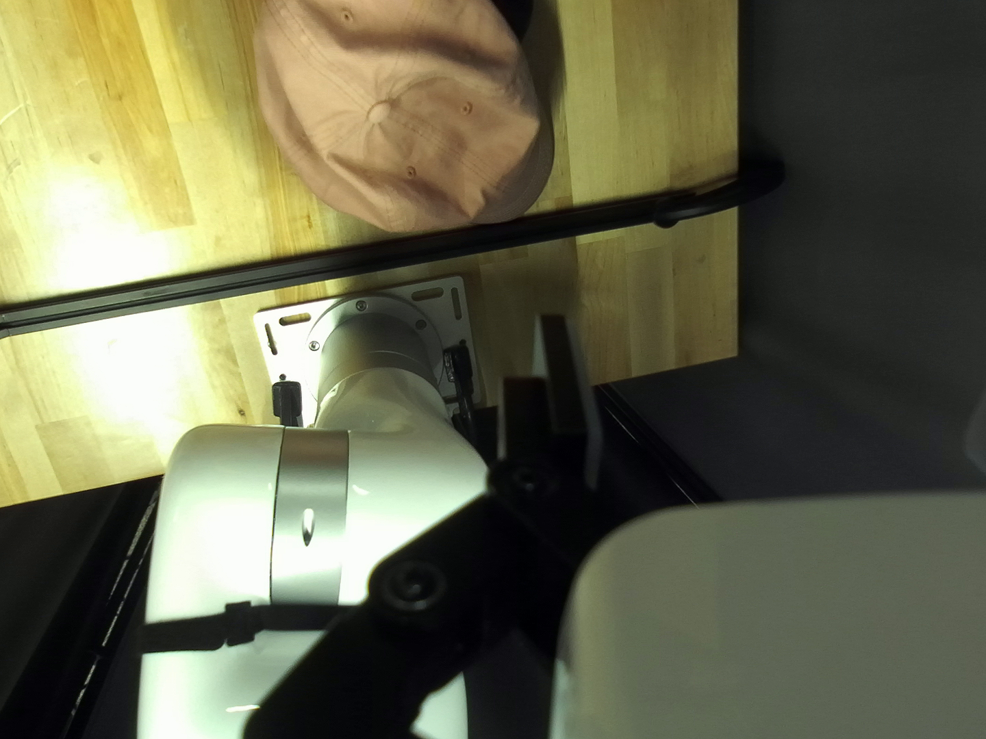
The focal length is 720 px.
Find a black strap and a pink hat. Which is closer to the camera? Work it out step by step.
Black strap: pixel (190, 635), depth ≈ 33.8 cm
Pink hat: pixel (395, 88), depth ≈ 44.2 cm
Compare the depths: 33.8 < 44.2
Answer: black strap
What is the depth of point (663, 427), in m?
1.02
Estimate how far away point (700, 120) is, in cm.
64.6
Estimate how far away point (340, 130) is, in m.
0.46
